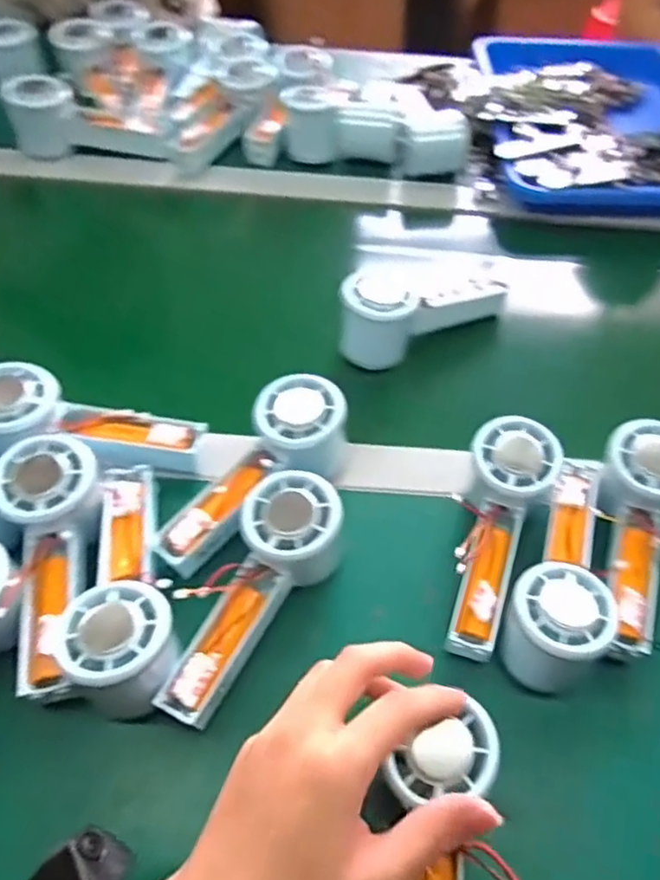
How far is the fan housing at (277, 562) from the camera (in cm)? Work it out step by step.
Endpoints: (317, 474), (201, 730)
Physical span ≈ 16.9 cm
Apparent span = √((317 − 201)² + (730 − 474)²) = 281 px
Focal length ≈ 660 px
Depth = focal length × physical span ÷ apparent span = 660 × 16.9 ÷ 281 = 39.7 cm
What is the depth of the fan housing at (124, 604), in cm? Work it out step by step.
Endpoints: (106, 471), (144, 716)
Physical span ≈ 14.6 cm
Apparent span = √((144 − 106)² + (716 − 471)²) = 248 px
Depth = focal length × physical span ÷ apparent span = 660 × 14.6 ÷ 248 = 38.9 cm
